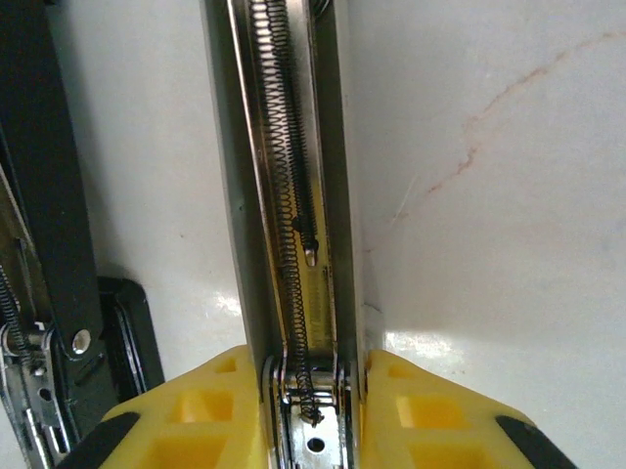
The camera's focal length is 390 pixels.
the spot at column 167, row 318 or the spot at column 130, row 94 farther away: The spot at column 167, row 318.
the spot at column 259, row 421–the spot at column 475, row 156 distance: 6.9 centimetres.
the spot at column 167, row 318 ↔ the spot at column 19, row 140 distance: 6.1 centimetres.
distance between the spot at column 96, row 50 and the spot at column 130, row 94: 1.2 centimetres.
range to the spot at column 259, row 421: 6.3 centimetres.
estimated depth of the spot at column 19, row 140: 7.8 centimetres.
